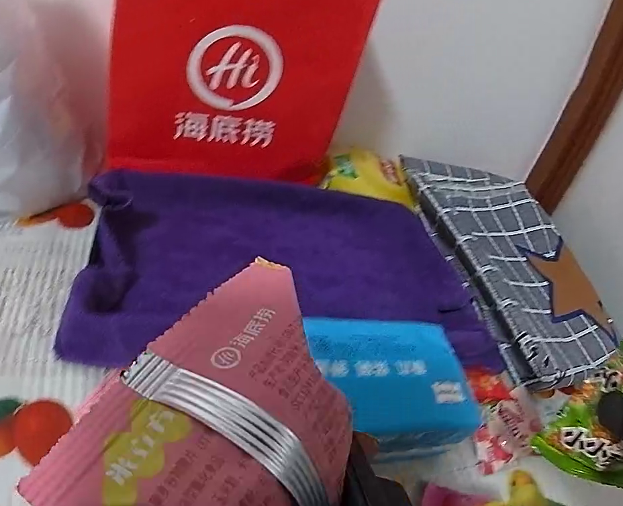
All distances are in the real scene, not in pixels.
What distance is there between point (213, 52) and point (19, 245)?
0.25 meters

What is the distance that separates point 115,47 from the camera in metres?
0.30

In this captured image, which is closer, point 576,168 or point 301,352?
point 301,352

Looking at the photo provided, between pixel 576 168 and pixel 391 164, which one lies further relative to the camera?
pixel 576 168

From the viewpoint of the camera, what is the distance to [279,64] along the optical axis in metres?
0.36

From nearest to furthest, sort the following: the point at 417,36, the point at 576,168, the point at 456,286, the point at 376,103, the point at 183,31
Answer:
1. the point at 183,31
2. the point at 456,286
3. the point at 417,36
4. the point at 376,103
5. the point at 576,168

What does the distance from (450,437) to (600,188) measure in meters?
0.60

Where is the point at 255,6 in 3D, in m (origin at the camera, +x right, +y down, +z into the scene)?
(-0.041, -0.221, 0.316)

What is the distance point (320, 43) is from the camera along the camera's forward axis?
0.35 meters

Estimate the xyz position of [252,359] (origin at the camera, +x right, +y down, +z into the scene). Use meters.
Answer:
(-0.012, 0.021, 0.081)

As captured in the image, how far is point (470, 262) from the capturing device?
41.8 cm

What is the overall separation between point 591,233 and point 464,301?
433 millimetres

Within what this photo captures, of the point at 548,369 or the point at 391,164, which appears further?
the point at 391,164

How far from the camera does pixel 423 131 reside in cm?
58.6

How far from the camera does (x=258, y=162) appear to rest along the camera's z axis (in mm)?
421

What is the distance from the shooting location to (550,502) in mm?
260

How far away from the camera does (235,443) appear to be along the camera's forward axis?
0.07 m

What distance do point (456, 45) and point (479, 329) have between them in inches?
15.55

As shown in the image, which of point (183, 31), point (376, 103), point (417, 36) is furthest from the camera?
point (376, 103)

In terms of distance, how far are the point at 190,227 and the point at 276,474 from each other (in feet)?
1.13

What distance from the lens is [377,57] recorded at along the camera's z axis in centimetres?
49.1

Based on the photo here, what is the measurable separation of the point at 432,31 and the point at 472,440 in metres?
0.49

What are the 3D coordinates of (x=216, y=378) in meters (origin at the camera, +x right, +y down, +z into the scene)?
(-0.018, 0.023, 0.074)
